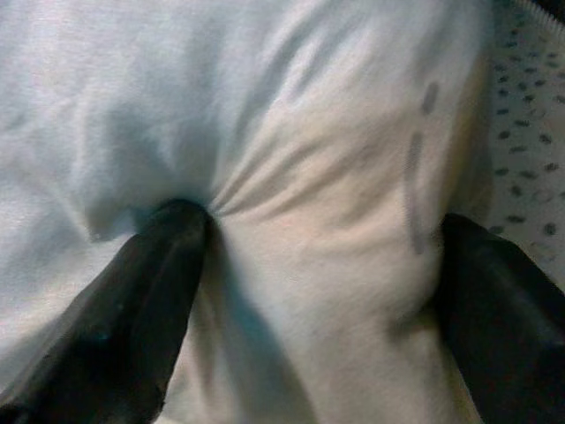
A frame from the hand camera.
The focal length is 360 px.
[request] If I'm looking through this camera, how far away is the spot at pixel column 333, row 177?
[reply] 0.076 metres
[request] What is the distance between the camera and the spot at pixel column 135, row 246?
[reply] 0.073 metres
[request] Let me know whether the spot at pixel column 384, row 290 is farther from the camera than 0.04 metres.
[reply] Yep
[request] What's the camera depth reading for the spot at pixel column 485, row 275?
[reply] 0.070 metres
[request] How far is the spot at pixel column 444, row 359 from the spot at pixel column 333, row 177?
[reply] 0.048 metres
